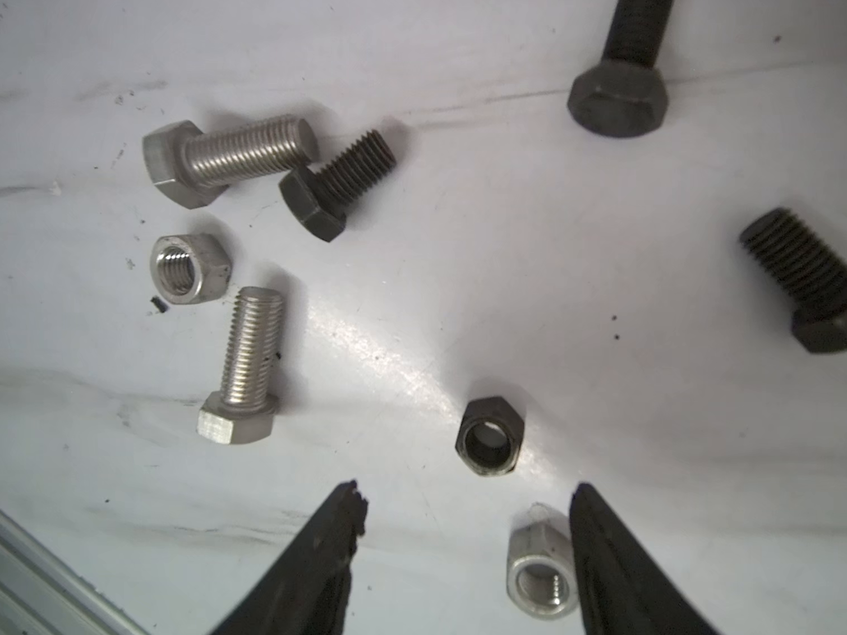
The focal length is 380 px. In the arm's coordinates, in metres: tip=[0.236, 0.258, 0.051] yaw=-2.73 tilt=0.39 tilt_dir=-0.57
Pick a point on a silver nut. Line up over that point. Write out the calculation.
Silver nut: at (542, 572)
Going straight down, the gripper lands at: (476, 441)
Offset right in the picture ~ 0.023 m
Offset up in the picture ~ -0.047 m
Picture right, in the arm's axes = (cos(yaw), sin(yaw)) = (cos(-2.73), sin(-2.73)) = (-0.916, -0.400)
Picture up, in the arm's axes = (-sin(yaw), cos(yaw)) = (0.400, -0.916)
Move = offset right * picture right + offset up * picture up = 0.023 * (-0.916, -0.400) + (-0.047) * (0.400, -0.916) = (-0.040, 0.034) m
Goal = tip + move = (0.236, 0.258) + (-0.040, 0.034) = (0.196, 0.292) m
Distance to move = sqrt((-0.040)**2 + 0.034**2) = 0.052 m
Lined up to begin with (within 0.02 m)? 0.052 >= 0.02, so no
